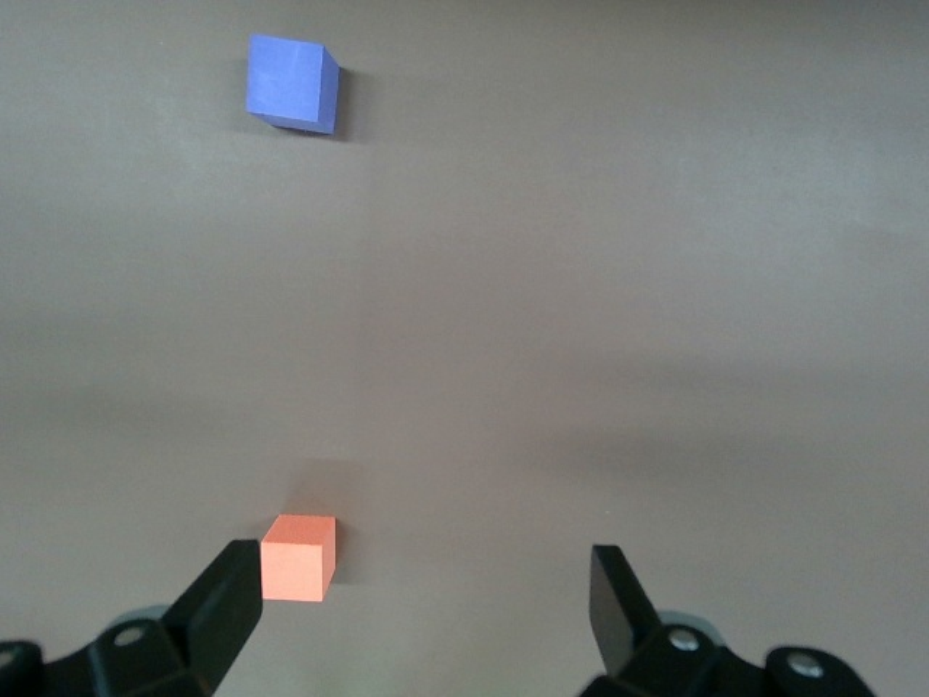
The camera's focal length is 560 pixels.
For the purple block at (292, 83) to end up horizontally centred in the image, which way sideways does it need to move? right
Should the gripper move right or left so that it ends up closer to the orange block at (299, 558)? left
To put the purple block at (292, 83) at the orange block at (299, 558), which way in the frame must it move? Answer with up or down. down
